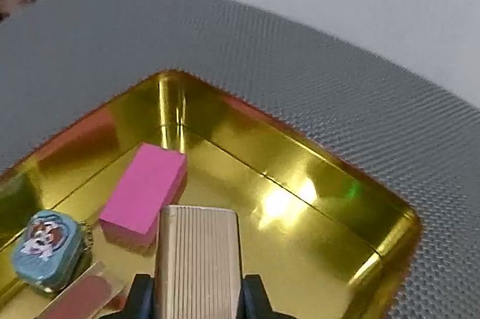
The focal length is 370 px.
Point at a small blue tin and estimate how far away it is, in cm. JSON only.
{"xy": [46, 249], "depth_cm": 19.0}
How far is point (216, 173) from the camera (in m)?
0.256
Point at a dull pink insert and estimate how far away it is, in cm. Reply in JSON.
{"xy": [79, 305], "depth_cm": 17.7}
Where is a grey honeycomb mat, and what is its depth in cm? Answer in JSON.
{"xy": [469, 163], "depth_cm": 26.6}
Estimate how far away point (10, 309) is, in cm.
19.4
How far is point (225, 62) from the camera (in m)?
0.340
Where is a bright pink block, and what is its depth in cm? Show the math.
Position in the image: (147, 190)
Endpoints: (118, 244), (169, 149)
Apparent size = sqrt((169 - 118)^2 + (244 - 149)^2) = 108 px
True size ≈ 7.1 cm
Distance = focal length * true size / apparent size = 370 * 7.1 / 108 = 24.3 cm
